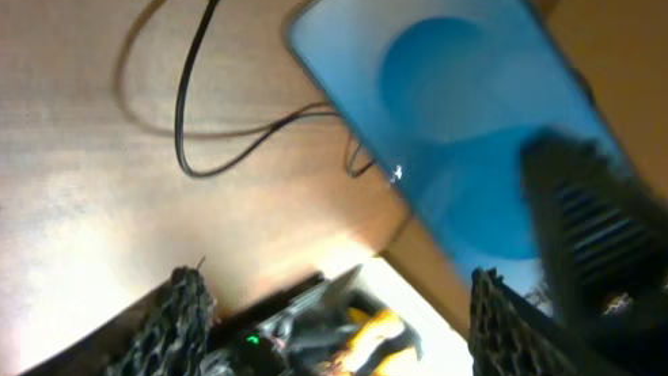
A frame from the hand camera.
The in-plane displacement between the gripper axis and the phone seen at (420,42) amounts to 3 cm to the right and 4 cm up.
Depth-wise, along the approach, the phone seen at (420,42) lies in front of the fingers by 8 cm.
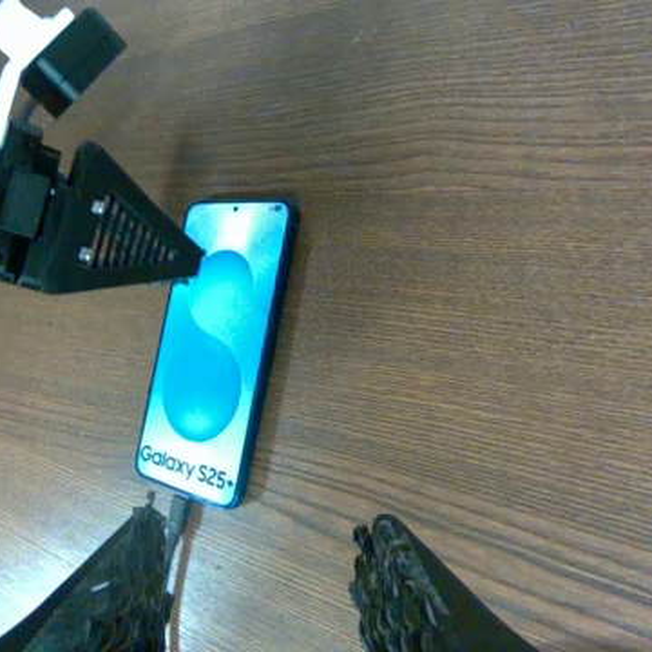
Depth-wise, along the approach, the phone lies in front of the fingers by 21 cm.
